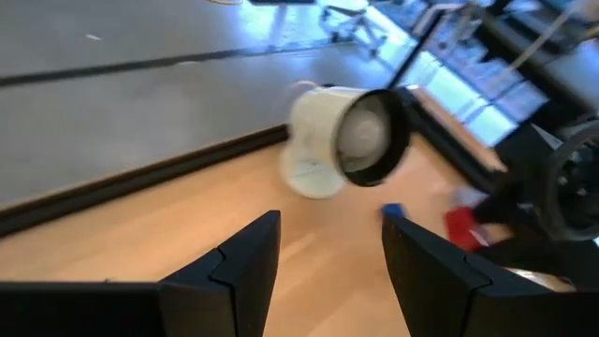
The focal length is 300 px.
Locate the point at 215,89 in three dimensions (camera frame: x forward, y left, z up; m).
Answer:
(1.819, 0.520, 0.495)

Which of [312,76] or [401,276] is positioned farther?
[312,76]

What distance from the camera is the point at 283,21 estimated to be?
2.665 metres

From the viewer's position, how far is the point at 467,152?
0.642 meters

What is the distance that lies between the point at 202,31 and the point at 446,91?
214.4cm

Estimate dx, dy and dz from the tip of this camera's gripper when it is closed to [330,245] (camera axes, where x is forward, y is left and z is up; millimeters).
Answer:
(298, -28, -80)

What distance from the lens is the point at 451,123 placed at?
0.711m

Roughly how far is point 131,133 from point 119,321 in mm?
1603

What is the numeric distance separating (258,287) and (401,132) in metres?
0.324

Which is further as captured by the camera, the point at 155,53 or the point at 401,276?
the point at 155,53

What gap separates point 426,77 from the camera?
2643 mm

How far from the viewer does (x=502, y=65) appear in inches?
35.47

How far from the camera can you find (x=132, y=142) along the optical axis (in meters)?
1.392

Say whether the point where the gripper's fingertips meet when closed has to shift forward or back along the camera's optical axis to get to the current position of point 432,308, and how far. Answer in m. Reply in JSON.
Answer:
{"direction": "back", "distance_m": 0.038}

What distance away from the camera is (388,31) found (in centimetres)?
310.2

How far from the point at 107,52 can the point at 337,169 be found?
187.6cm

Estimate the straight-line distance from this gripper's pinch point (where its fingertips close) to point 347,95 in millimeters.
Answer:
247

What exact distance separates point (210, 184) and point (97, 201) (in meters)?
0.125

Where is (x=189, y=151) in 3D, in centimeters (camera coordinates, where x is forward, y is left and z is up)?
(39.8, 14.8, 2.7)

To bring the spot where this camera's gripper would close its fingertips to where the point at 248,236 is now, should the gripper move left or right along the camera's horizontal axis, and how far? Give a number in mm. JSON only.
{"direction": "left", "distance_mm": 25}

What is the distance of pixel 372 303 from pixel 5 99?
5.624 ft

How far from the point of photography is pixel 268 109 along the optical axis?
1881 millimetres

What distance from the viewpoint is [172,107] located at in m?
1.612

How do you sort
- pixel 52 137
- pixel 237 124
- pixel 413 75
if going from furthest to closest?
1. pixel 413 75
2. pixel 237 124
3. pixel 52 137

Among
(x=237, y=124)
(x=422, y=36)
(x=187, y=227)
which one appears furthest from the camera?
(x=422, y=36)

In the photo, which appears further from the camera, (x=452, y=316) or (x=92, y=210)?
(x=92, y=210)

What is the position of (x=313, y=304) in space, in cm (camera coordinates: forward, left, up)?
(35.1, -1.3, -15.5)
